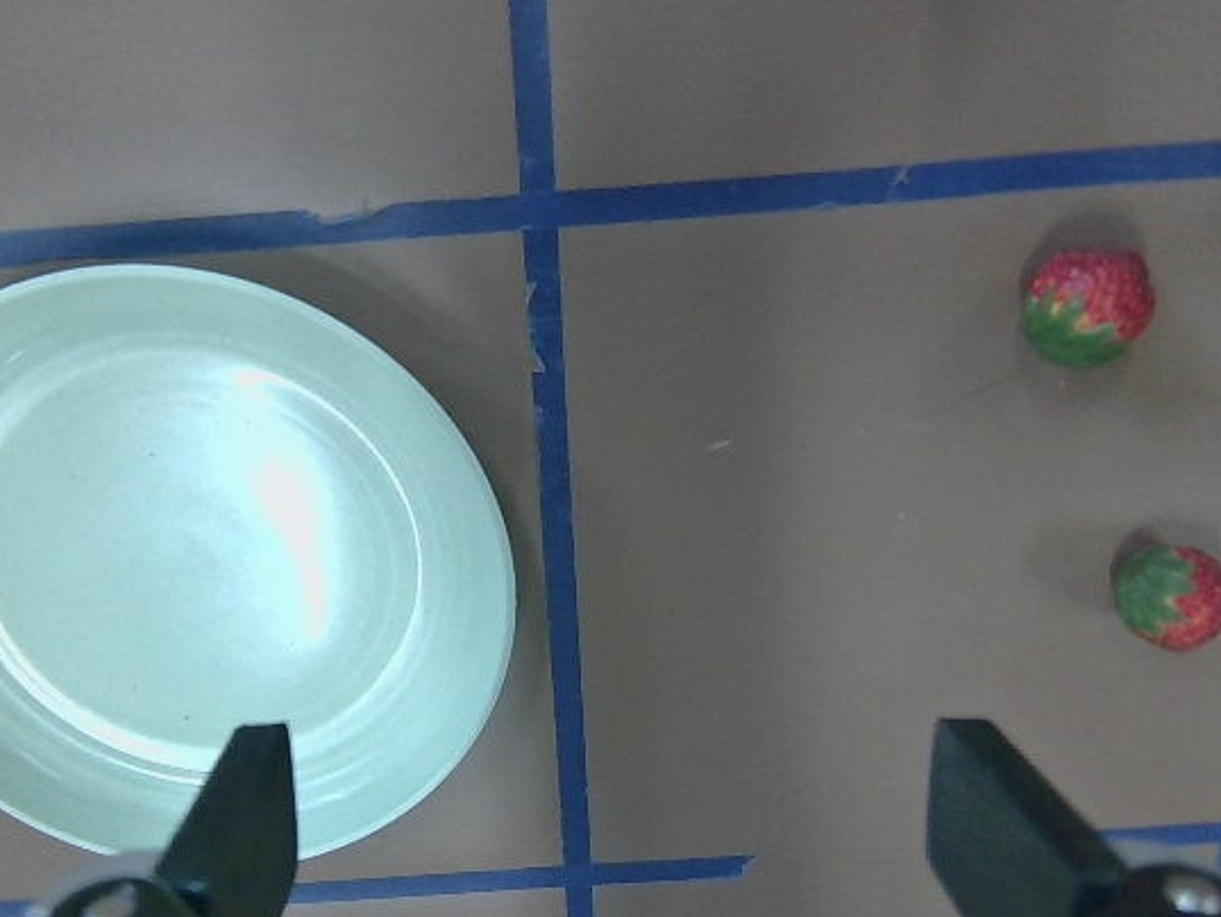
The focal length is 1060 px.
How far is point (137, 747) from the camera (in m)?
0.350
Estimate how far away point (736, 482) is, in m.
0.324
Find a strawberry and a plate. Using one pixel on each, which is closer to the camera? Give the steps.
Strawberry: at (1088, 300), depth ≈ 27.8 cm
Plate: at (155, 514), depth ≈ 32.1 cm
Compare the depths: 27.8 < 32.1
Answer: strawberry
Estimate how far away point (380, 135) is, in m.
0.284
